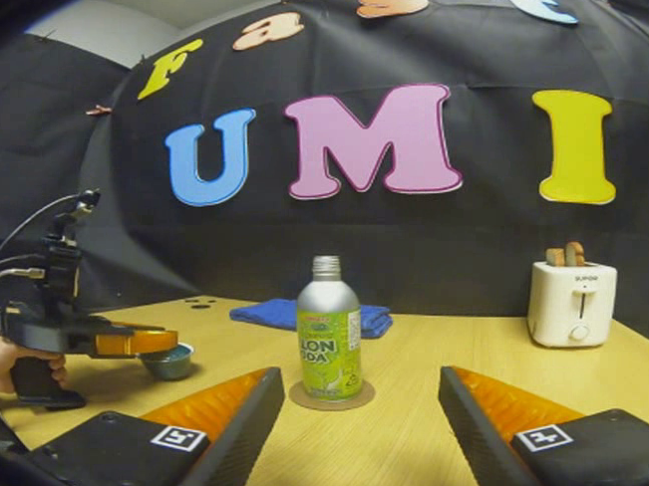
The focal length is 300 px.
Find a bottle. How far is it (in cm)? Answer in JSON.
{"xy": [330, 339], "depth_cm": 28.3}
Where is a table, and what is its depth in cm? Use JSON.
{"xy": [370, 468], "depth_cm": 18.8}
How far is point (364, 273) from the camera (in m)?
0.664
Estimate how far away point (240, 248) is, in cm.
73.6
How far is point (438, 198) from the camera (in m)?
0.571
